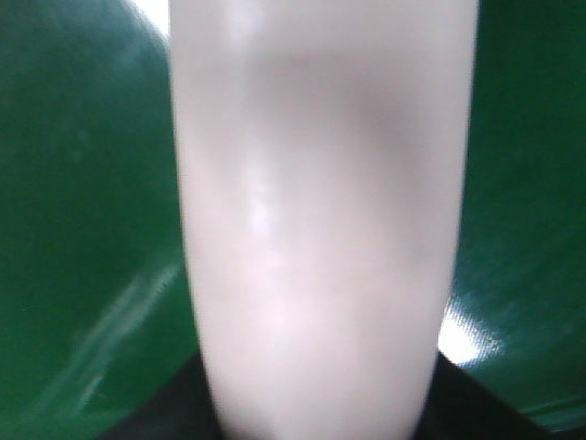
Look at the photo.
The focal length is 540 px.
Operator: The spot at (2, 79) and the spot at (508, 381): which one is nearer to the camera?
Robot: The spot at (2, 79) is nearer.
Operator: How far is the spot at (102, 361) from where the picture was taken? Round it.
Robot: Roughly 20 centimetres.
Operator: What is the distance between the camera and the spot at (468, 240)? Round it.
Robot: Its depth is about 17 centimetres.
Operator: Find the depth of the spot at (507, 50). Round it.
Robot: Depth: 15 centimetres.
Operator: What's the camera depth reading for the spot at (521, 58)? Round it.
Robot: Estimated at 15 centimetres.
Operator: Let me check the distance from the spot at (507, 50) to the spot at (102, 361). Round it.
Robot: 17 centimetres or so.
Operator: Is the spot at (314, 89) more distant from the camera than 9.6 centimetres? Write 1 for yes and 0 for no.
Robot: 0
